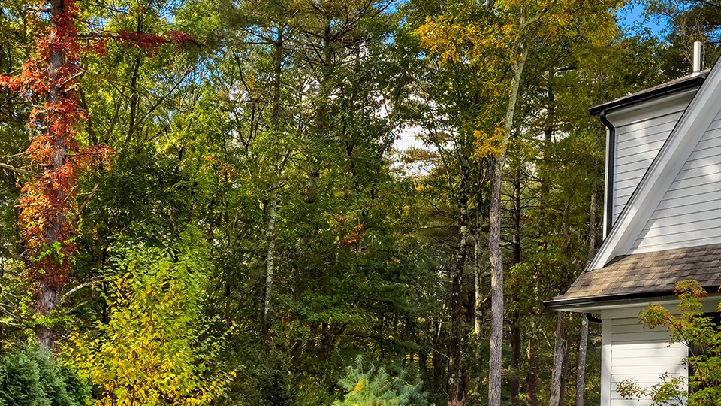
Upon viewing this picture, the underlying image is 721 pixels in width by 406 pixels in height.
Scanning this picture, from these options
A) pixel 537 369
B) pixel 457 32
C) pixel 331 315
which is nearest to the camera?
pixel 457 32

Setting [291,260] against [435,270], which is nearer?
[291,260]

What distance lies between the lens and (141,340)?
1446 cm

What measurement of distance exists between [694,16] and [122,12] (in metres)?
17.6

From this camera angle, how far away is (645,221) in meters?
12.4

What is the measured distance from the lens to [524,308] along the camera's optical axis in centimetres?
2561

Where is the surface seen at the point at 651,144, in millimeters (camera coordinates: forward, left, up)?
(13509, -4550, 910)

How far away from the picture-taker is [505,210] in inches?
1114

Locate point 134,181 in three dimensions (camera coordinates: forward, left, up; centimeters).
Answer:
(2241, 562, 54)

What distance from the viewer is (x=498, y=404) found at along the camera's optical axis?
63.5 feet

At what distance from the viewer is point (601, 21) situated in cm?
1948

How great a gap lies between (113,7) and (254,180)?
288 inches

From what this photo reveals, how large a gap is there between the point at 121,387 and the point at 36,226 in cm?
504

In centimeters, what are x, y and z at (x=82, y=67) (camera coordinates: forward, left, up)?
(2312, 710, 349)

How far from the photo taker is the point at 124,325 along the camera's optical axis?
48.3ft

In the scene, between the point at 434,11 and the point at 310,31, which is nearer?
the point at 434,11

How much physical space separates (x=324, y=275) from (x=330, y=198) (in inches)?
96.1

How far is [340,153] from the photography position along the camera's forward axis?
25.4 meters

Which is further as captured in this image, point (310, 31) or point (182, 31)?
point (310, 31)

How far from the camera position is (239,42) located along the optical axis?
82.7 ft

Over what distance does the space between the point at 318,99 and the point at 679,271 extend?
53.5 feet

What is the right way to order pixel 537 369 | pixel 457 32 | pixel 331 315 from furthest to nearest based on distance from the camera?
pixel 537 369 → pixel 331 315 → pixel 457 32

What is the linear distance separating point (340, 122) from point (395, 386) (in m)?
8.09
